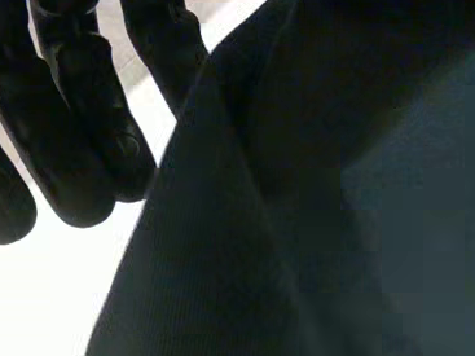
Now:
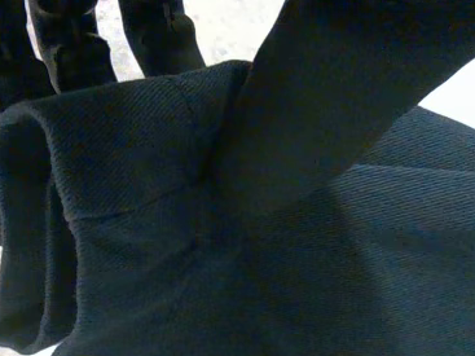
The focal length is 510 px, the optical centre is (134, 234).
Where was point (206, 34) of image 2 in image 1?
out of view
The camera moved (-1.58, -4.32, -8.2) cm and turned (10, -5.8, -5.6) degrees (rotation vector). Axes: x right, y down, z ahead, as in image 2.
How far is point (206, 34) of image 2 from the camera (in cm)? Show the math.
Same point in image 1: out of view, so can't triangulate
Estimated depth ≈ 77.2 cm
